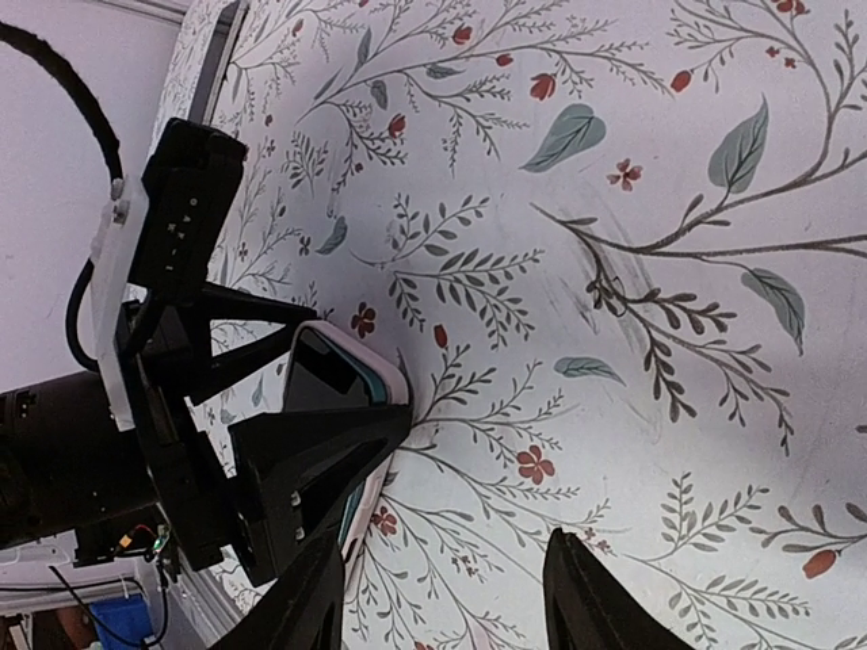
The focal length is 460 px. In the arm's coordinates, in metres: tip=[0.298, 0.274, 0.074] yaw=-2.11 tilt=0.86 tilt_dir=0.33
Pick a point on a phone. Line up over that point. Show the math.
Phone: pixel (359, 379)
Where the gripper would land: (574, 487)
Offset right in the picture ≈ -0.089 m
Offset up in the picture ≈ 0.036 m
Picture right, in the arm's axes = (cos(yaw), sin(yaw)) = (cos(-2.11), sin(-2.11)) = (-0.513, -0.858)
Picture up, in the arm's axes = (-sin(yaw), cos(yaw)) = (0.858, -0.513)
Move = offset right × picture right + offset up × picture up = -0.089 × (-0.513, -0.858) + 0.036 × (0.858, -0.513) = (0.077, 0.058) m
Target = tip + move = (0.298, 0.274) + (0.077, 0.058) = (0.375, 0.332) m
Length of the move = √(0.077² + 0.058²) = 0.096 m
Lined up already (within 0.02 m)? 0.096 ≥ 0.02, so no
